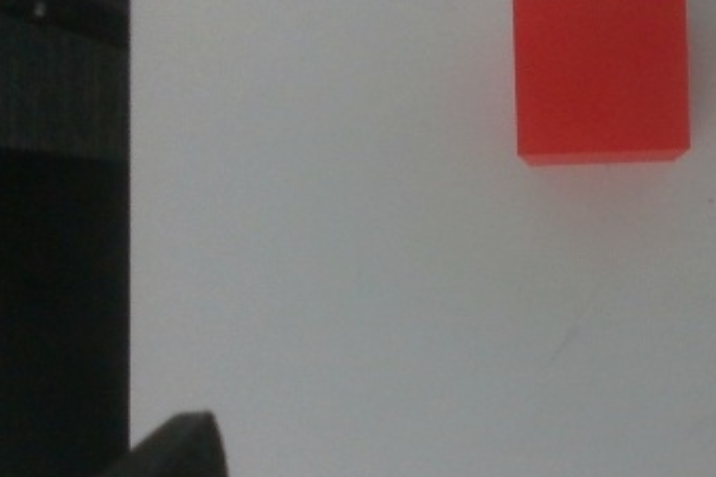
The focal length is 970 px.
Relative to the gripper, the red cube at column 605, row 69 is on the right.
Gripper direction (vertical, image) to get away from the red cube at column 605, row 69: down.
